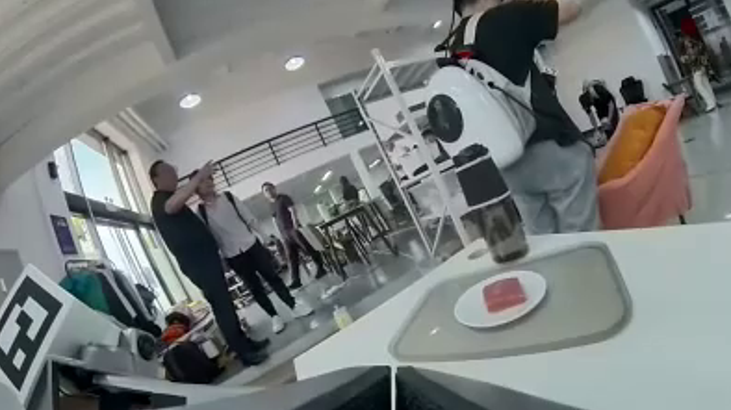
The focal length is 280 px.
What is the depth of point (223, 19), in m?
1.788
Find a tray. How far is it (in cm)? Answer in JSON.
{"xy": [594, 299], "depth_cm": 32.4}
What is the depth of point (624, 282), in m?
0.317
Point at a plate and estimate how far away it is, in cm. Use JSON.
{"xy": [475, 307], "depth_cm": 45.0}
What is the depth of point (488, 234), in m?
0.575
